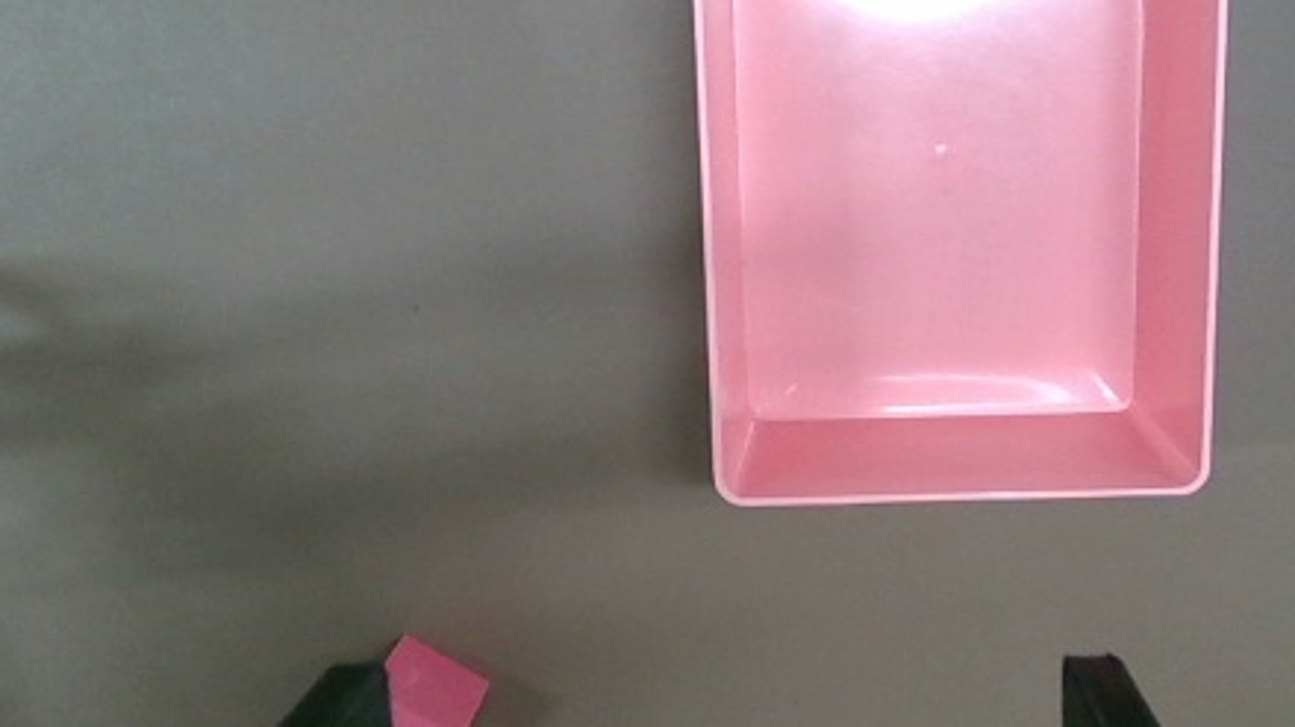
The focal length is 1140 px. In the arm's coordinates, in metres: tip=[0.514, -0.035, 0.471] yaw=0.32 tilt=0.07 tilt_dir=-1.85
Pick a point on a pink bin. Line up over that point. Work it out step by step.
Pink bin: pixel (960, 469)
Going straight down, the gripper lands at: (809, 221)
Gap right in the picture: about 0.077 m
Gap up in the picture: about -0.119 m
Picture right, in the arm's axes = (cos(yaw), sin(yaw)) = (cos(0.32), sin(0.32)) = (0.949, 0.315)
Picture up, in the arm's axes = (-sin(yaw), cos(yaw)) = (-0.315, 0.949)
Move = gap right * picture right + gap up * picture up = 0.077 * (0.949, 0.315) + (-0.119) * (-0.315, 0.949) = (0.111, -0.089) m
Target = tip + move = (0.514, -0.035) + (0.111, -0.089) = (0.625, -0.124) m
Distance to move = sqrt(0.111^2 + (-0.089)^2) = 0.142 m
Lined up to begin with (within 0.02 m)? 0.142 >= 0.02, so no
